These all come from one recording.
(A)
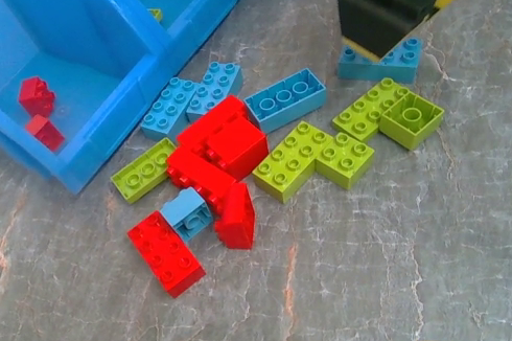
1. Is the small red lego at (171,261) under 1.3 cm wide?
No
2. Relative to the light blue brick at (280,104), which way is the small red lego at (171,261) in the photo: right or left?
left
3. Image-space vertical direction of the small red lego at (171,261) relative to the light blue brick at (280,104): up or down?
down
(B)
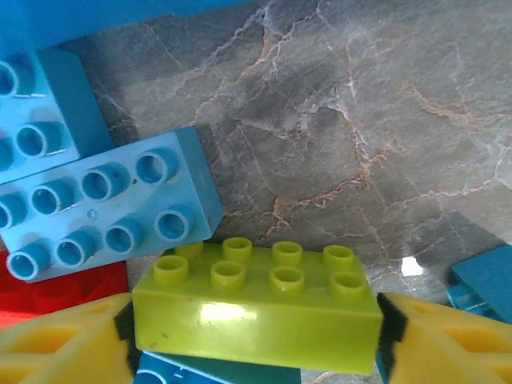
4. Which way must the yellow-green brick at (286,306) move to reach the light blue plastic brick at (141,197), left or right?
left
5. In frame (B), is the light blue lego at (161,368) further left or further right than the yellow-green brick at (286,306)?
left
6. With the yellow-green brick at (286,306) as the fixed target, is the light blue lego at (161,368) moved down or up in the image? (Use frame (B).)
up
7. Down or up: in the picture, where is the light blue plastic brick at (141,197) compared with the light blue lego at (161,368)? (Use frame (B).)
up
